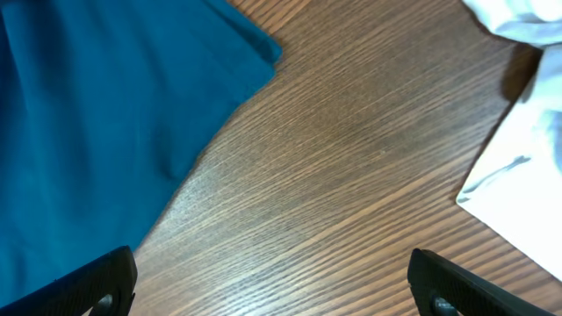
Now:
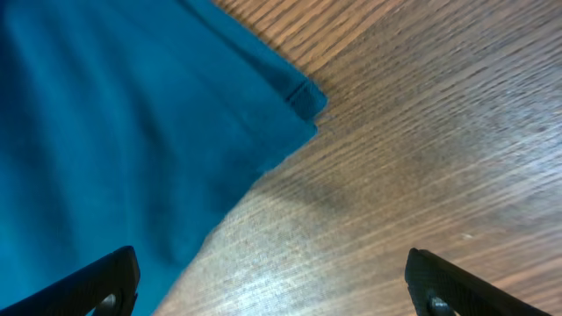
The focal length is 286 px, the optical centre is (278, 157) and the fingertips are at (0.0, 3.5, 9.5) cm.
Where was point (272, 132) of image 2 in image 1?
[245, 75]
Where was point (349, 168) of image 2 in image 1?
[299, 101]
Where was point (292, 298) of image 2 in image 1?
[261, 209]
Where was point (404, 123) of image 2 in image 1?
[335, 68]
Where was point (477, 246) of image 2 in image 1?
[390, 159]
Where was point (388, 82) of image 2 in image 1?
[323, 39]
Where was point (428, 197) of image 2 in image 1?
[354, 122]
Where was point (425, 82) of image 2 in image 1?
[347, 39]
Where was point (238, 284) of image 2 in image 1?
[219, 200]
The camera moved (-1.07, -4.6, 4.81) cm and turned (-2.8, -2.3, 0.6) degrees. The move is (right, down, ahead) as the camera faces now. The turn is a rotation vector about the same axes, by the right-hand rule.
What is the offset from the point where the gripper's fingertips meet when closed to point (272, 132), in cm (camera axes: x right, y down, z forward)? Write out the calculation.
In image 1: (245, 75)
Lens distortion: small
Without the rotation = (245, 75) rotated by (2.8, 2.3, -0.6) degrees = (255, 60)
Shift in y = 60 − 132 = -72 px
Pixels from centre = 60 − 157 = -97 px
Depth = (focal length × move down − pixels from centre × move ahead) ÷ shift = (286 × (-4.6) − (-97) × 4.81) ÷ (-72) = (-1315.6 − (-466.57)) ÷ (-72) = -849.03 ÷ (-72) = 11.8 cm
Right of the camera = (x − centre x) × depth ÷ focal length = (272 − 278) × 11.8 ÷ 286 = -0.2 cm
Down from the camera = (y − centre y) × depth ÷ focal length = (132 − 157) × 11.8 ÷ 286 = -1.0 cm
Offset = (right, down, depth) − fingertips = (-0.2, -1.0, 11.8) − (0.0, 3.5, 9.5) = (-0.2, -4.5, 2.3) cm
Between the fingers? no
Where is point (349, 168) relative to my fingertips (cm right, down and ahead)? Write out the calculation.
In image 1: (299, 101)
Lens distortion: small
Without the rotation = (299, 101) rotated by (2.8, 2.3, -0.6) degrees = (310, 86)
Shift in y = 86 − 168 = -82 px
Pixels from centre = 86 − 157 = -71 px
Depth = (focal length × move down − pixels from centre × move ahead) ÷ shift = (286 × (-4.6) − (-71) × 4.81) ÷ (-82) = (-1315.6 − (-341.51)) ÷ (-82) = -974.09 ÷ (-82) = 11.9 cm
Right of the camera = (x − centre x) × depth ÷ focal length = (349 − 278) × 11.9 ÷ 286 = 3.0 cm
Down from the camera = (y − centre y) × depth ÷ focal length = (168 − 157) × 11.9 ÷ 286 = 0.5 cm
Offset = (right, down, depth) − fingertips = (3.0, 0.5, 11.9) − (0.0, 3.5, 9.5) = (3.0, -3.0, 2.4) cm
Between the fingers? no
